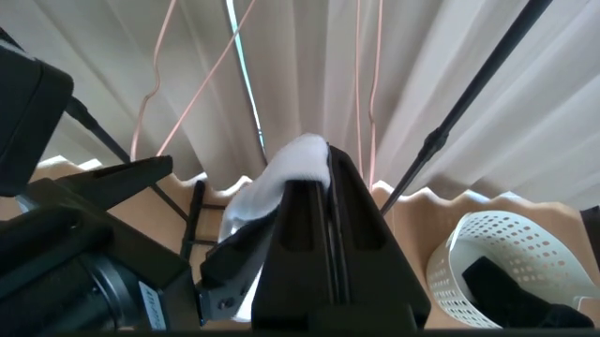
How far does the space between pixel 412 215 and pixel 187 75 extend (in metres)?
1.102

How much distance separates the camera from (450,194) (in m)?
1.354

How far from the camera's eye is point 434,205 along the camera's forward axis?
55.63 inches

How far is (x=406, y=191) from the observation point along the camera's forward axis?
1.373 m

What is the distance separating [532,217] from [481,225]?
1.335 ft

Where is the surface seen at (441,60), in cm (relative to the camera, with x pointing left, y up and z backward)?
(-33.3, 25.1, -70.7)

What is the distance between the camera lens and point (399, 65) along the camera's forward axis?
705 mm

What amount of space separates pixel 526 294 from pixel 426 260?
0.352m

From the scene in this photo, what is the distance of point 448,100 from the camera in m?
0.840

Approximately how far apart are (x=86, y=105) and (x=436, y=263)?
1.317m

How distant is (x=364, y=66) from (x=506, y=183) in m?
0.893

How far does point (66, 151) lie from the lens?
138.5cm

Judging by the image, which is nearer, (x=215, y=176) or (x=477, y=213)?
(x=477, y=213)

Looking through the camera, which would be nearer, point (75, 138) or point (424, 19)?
point (424, 19)

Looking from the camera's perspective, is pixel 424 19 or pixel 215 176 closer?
pixel 424 19

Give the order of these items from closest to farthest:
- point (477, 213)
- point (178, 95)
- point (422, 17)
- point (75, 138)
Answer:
point (422, 17) → point (178, 95) → point (477, 213) → point (75, 138)

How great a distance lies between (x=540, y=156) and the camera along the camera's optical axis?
102.5 cm

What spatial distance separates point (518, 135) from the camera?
90.3cm

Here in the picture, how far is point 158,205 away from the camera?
1.438 m

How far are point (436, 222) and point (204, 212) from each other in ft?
3.448

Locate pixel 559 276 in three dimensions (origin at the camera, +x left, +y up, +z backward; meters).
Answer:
(-0.877, -0.362, -1.015)

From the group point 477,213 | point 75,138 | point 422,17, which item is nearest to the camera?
point 422,17

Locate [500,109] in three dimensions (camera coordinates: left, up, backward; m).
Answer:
(-0.546, 0.161, -0.819)
